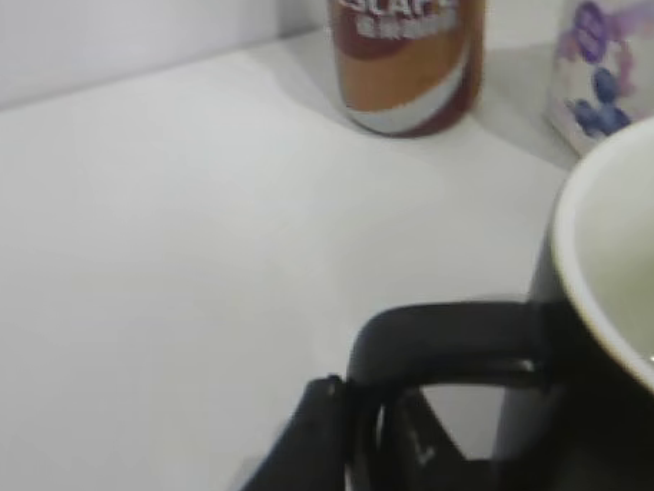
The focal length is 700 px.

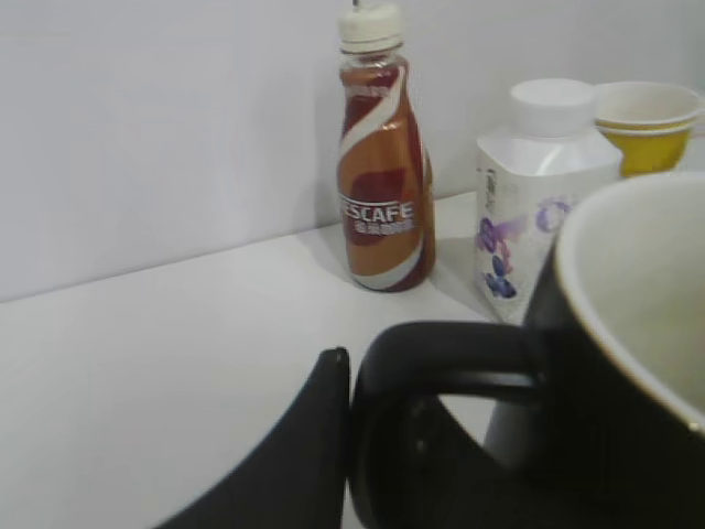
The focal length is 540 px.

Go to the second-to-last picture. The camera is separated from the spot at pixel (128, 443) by 18.9 centimetres.
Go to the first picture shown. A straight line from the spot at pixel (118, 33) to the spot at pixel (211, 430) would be 19.4 centimetres long.
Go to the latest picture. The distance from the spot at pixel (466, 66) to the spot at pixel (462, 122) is 4.1 centimetres.
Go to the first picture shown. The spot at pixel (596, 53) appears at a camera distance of 21.8 centimetres.
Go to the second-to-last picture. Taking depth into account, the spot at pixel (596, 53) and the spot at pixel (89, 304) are 17.8 centimetres apart.
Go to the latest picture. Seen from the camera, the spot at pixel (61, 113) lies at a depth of 32.3 centimetres.
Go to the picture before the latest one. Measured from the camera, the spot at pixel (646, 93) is 20.8 centimetres away.
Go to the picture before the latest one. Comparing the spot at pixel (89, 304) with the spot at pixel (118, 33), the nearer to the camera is the spot at pixel (89, 304).
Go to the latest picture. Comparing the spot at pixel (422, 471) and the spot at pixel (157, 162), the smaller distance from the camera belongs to the spot at pixel (422, 471).
